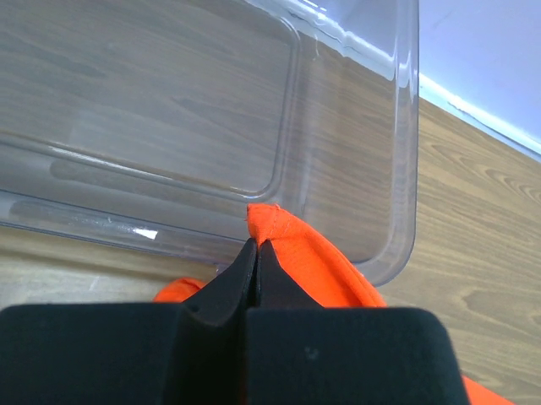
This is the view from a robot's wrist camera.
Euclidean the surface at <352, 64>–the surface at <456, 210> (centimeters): 20.3
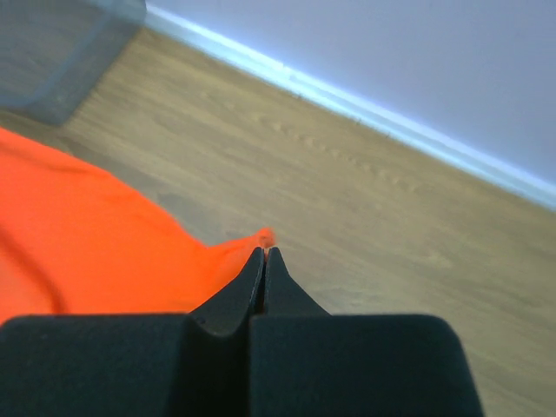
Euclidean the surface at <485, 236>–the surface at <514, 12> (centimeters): 25.1
